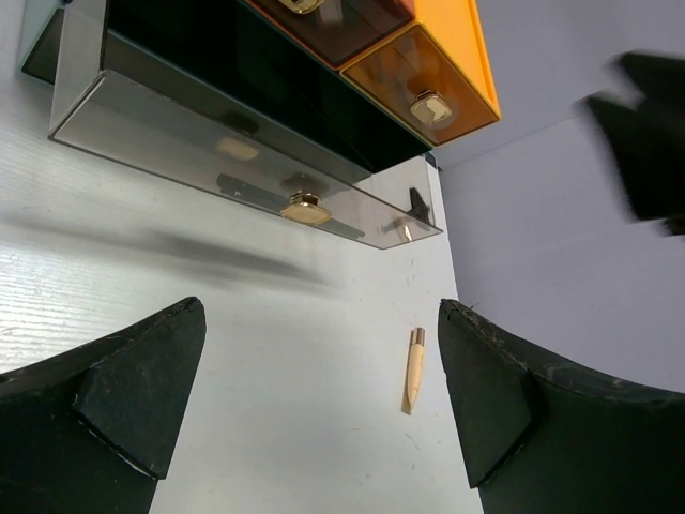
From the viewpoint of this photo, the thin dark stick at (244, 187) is 29.4cm away.
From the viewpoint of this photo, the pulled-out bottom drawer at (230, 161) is 25.8cm away.
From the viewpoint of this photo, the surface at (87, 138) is 22.3cm away.
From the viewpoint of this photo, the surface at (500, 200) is 86.5cm away.
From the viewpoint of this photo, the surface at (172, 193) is 37.1cm away.
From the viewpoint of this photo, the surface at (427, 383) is 62.8cm away.
